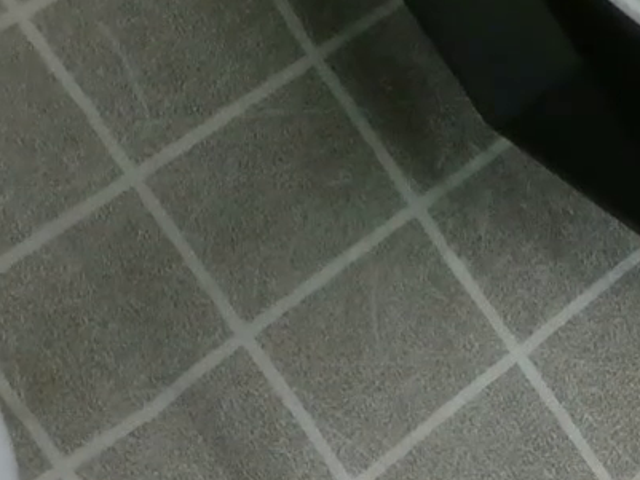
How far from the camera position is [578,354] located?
314 mm

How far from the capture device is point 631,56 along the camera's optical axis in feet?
1.012

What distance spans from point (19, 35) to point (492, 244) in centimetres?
10.8

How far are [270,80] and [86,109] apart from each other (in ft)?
0.127

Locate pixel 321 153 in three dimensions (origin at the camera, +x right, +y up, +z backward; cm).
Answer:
(0.0, 1.8, -30.3)

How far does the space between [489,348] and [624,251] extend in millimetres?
40

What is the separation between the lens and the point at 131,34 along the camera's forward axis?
0.965 feet

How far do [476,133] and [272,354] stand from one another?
67mm

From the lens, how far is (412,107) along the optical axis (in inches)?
12.22

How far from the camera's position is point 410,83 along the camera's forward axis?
31.1 centimetres

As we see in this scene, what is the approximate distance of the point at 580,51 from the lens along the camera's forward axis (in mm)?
291

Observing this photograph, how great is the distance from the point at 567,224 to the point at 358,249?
5.0cm

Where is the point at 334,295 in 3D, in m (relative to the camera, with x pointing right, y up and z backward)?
(0.003, -0.012, -0.300)

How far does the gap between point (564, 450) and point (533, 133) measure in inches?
2.83

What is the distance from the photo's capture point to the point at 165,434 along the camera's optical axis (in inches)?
11.24

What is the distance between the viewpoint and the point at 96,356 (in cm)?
28.3

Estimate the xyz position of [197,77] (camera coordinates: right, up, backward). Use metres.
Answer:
(-0.025, 0.033, -0.297)

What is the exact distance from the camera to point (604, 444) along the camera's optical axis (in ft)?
1.028
